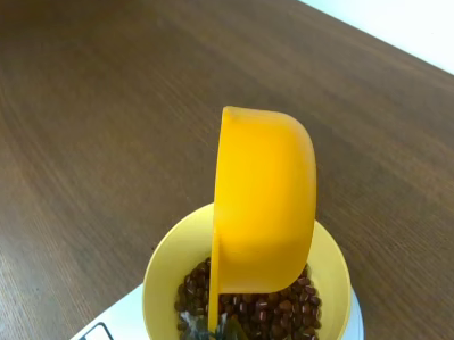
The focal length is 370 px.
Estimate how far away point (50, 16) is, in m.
0.603
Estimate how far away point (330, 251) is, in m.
0.218
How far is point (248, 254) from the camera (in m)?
0.102
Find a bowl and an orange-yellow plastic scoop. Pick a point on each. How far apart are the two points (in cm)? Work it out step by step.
Bowl: pixel (183, 247), depth ≈ 24.8 cm
Orange-yellow plastic scoop: pixel (264, 205), depth ≈ 10.1 cm
Offset across the image ≈ 4.7 cm
Depth offset = 24.8 − 10.1 = 14.7 cm
Total distance = √(offset across the image² + depth offset²) = √(4.7² + 14.7²) = 15.4 cm
